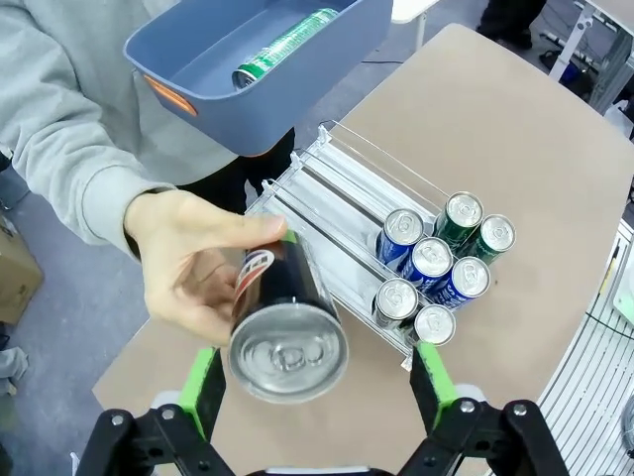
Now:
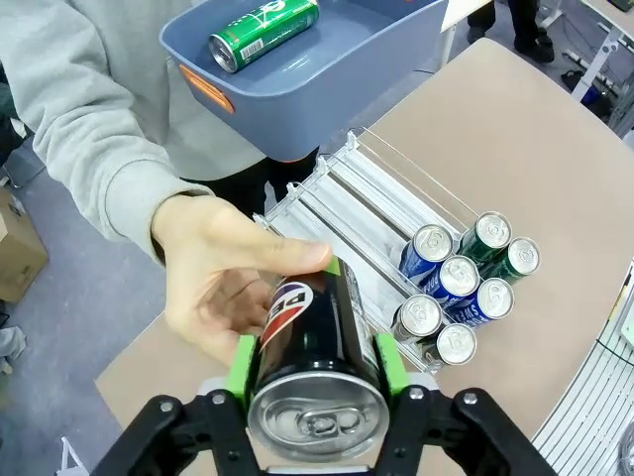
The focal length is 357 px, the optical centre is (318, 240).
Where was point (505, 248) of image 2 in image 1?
[478, 227]
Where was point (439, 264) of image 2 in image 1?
[411, 247]
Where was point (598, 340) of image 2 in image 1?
[590, 314]
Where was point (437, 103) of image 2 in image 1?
[407, 91]
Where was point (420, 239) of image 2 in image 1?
[391, 224]
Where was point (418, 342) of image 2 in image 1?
[400, 327]
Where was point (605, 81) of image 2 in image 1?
[585, 59]
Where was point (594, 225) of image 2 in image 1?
[575, 199]
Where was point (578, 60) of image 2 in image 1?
[555, 40]
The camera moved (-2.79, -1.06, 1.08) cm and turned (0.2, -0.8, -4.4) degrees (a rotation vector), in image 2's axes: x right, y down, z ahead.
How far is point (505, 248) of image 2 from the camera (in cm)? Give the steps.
In image 1: (478, 227)
Lens distortion: too large to triangulate
Depth by eye ≈ 42.9 cm
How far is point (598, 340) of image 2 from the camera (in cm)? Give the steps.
In image 1: (590, 314)
Lens distortion: too large to triangulate
Depth by eye ≈ 61.1 cm
